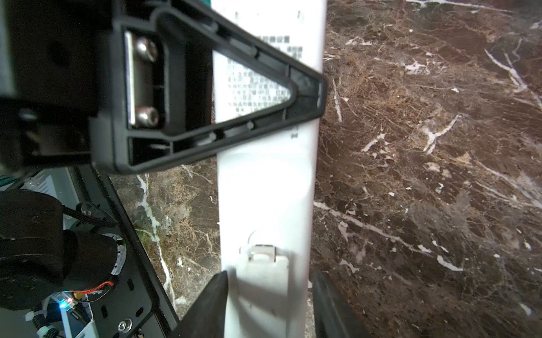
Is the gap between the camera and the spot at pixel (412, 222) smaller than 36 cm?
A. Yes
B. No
A.
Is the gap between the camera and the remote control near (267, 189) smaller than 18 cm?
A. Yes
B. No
A.
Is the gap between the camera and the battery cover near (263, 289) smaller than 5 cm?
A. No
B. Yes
A.
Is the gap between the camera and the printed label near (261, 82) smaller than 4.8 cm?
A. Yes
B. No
B.
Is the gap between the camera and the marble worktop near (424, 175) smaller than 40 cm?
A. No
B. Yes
B.
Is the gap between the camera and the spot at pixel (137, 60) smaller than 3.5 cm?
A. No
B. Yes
A.
